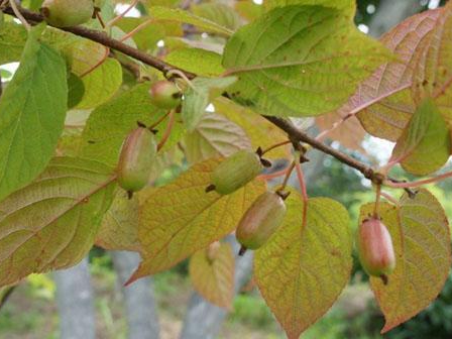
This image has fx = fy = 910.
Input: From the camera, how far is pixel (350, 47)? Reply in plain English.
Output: In camera coordinates, pixel (350, 47) has a depth of 334 millimetres.
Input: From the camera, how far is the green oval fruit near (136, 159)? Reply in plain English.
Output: In camera coordinates, the green oval fruit near (136, 159) has a depth of 349 millimetres.
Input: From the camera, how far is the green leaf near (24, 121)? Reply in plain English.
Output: In camera coordinates, the green leaf near (24, 121) has a depth of 340 millimetres.
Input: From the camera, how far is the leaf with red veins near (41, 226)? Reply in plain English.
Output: In camera coordinates, the leaf with red veins near (41, 226) has a depth of 368 millimetres.
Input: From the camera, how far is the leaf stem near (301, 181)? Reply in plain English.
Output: In camera coordinates, the leaf stem near (301, 181) has a depth of 404 millimetres.
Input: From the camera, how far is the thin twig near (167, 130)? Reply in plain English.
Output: In camera coordinates, the thin twig near (167, 130) has a depth of 374 millimetres.
